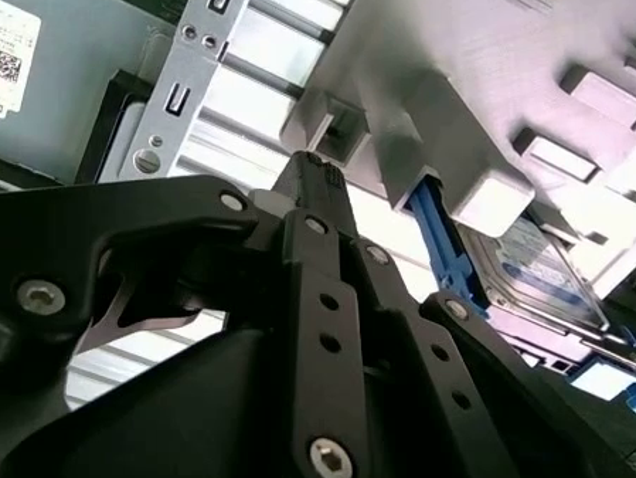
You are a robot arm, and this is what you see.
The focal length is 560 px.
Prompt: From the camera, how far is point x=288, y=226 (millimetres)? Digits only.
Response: 119

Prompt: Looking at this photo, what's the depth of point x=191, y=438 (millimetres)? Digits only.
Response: 66

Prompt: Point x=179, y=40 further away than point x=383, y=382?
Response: Yes.

